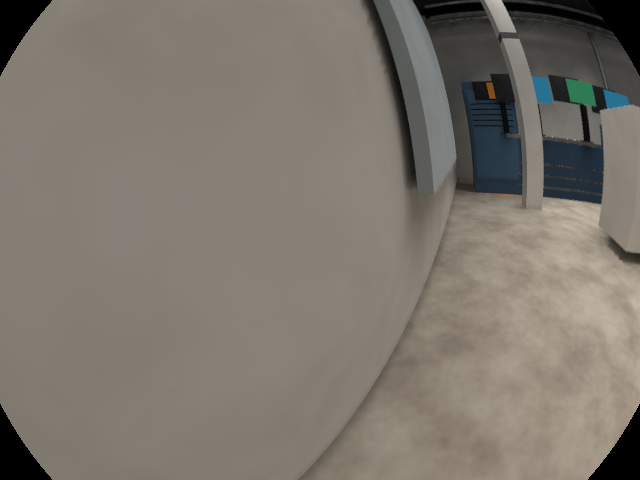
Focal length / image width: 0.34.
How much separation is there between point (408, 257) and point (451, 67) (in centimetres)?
538.0

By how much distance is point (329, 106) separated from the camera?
33.8 centimetres

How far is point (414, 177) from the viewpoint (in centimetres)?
80.3

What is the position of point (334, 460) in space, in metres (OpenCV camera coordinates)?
(0.043, 0.661, 0.407)

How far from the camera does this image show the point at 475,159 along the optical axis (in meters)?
2.674

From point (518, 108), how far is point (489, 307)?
2.597 metres

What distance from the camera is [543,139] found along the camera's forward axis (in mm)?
1754

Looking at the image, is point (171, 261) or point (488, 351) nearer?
point (171, 261)

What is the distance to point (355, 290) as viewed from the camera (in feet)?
1.496

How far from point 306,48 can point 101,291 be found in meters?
0.444

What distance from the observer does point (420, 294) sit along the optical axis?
108.6cm

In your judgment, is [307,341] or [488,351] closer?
[307,341]

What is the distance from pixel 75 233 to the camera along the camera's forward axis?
9.4cm

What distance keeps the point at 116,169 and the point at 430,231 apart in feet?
4.364

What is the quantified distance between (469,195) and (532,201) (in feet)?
3.631

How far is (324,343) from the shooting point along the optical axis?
0.380m

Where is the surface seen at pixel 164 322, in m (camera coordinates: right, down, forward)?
(-0.152, 0.081, 0.163)

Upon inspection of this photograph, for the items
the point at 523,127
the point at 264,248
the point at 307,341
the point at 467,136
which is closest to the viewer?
the point at 264,248

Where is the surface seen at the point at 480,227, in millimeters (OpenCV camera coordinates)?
(1537, -120, 1678)

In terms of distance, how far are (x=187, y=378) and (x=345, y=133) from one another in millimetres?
461

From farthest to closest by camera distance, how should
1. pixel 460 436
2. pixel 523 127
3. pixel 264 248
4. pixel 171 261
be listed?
1. pixel 523 127
2. pixel 460 436
3. pixel 264 248
4. pixel 171 261

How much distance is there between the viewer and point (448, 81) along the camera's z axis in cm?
340.1

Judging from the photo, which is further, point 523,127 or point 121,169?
point 523,127
